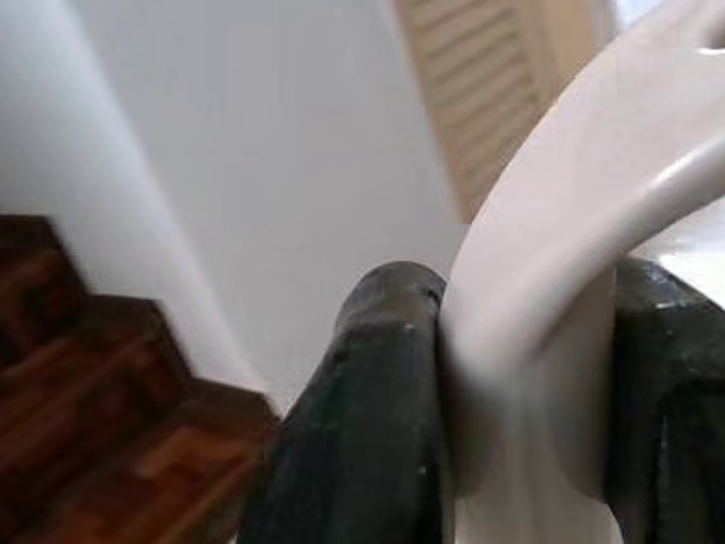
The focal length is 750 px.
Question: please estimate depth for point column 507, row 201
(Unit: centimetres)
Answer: 7.1 cm

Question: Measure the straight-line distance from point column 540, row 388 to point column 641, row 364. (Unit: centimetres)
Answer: 1.0 cm

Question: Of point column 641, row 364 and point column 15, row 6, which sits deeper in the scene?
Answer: point column 15, row 6

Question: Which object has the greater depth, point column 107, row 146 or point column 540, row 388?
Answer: point column 107, row 146

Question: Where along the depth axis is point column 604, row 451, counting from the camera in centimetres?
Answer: 7.8 cm

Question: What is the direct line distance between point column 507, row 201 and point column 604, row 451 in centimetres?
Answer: 3.0 cm

